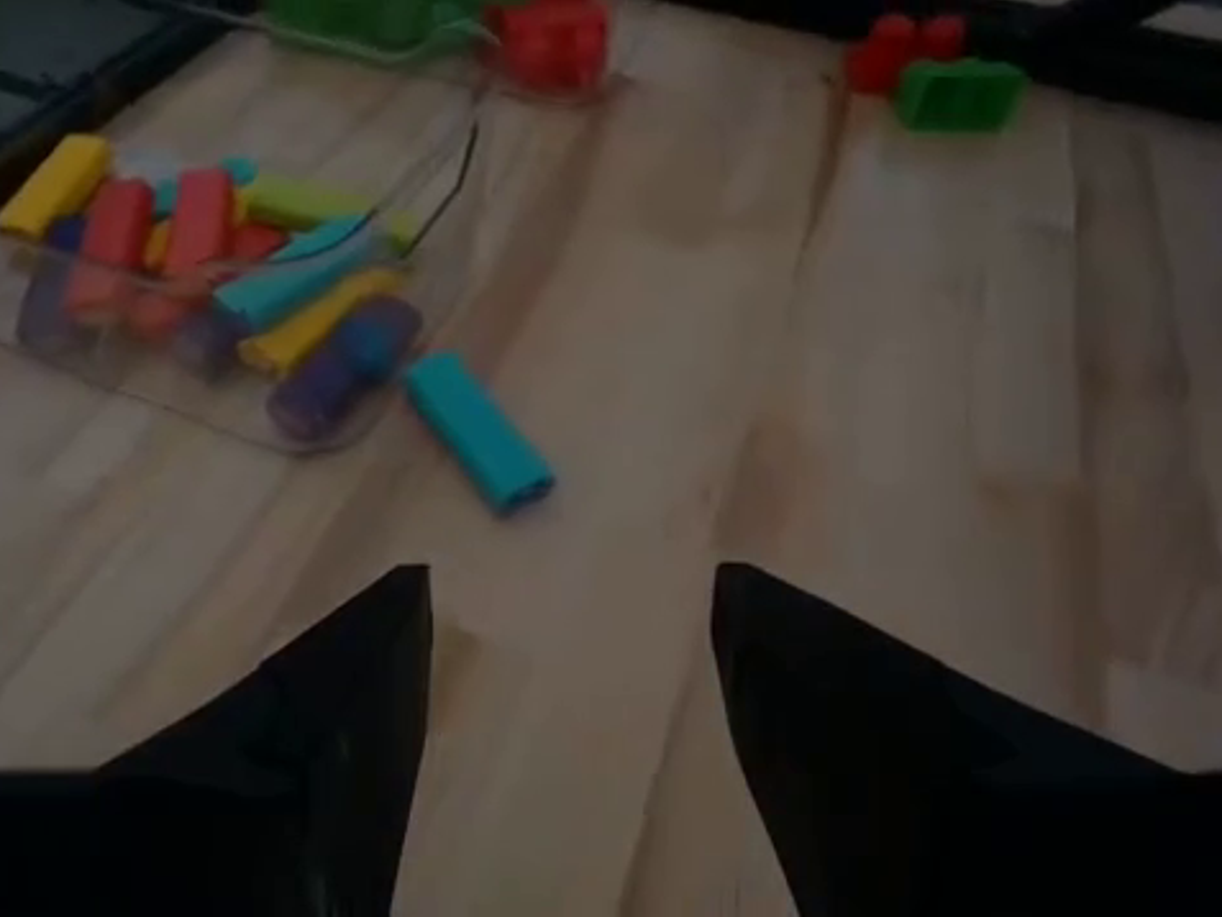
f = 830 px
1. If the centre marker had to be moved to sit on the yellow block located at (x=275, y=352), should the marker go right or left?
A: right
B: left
B
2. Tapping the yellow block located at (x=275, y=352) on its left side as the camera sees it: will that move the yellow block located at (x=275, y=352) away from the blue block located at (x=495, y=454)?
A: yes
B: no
B
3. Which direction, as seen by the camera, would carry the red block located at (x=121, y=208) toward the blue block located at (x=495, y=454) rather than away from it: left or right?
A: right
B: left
A
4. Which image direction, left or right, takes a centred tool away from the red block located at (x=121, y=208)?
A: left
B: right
B
